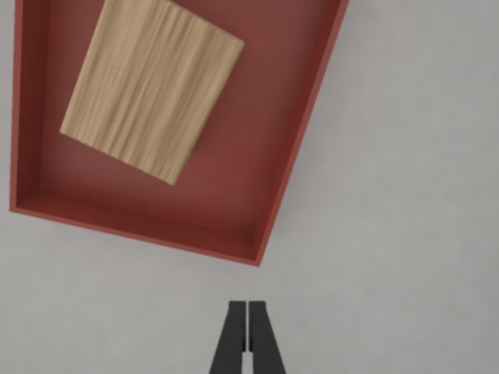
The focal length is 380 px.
If the gripper moves 0.02 metres in the direction it points, is it still short of the tray at pixel (225, 154), or not?
yes
If the gripper moves 0.09 metres in the direction it points, is it still short of pixel (61, 284), or not?
no
If the gripper moves 0.03 metres in the direction it points, is it still short of the block at pixel (150, 84), or not?
no
